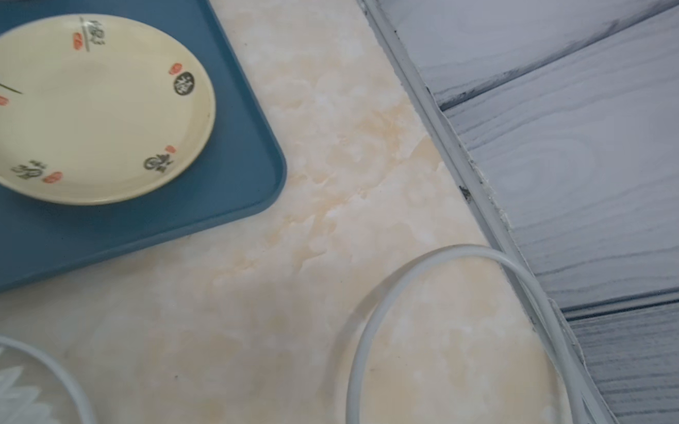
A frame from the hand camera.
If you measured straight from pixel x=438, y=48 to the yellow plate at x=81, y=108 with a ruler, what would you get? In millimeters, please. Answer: 336
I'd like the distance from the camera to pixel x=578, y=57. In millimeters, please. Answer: 298
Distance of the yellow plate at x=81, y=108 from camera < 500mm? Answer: yes
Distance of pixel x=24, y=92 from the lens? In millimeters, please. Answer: 203
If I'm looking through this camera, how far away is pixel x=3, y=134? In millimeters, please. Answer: 188
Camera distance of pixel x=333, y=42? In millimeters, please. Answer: 342
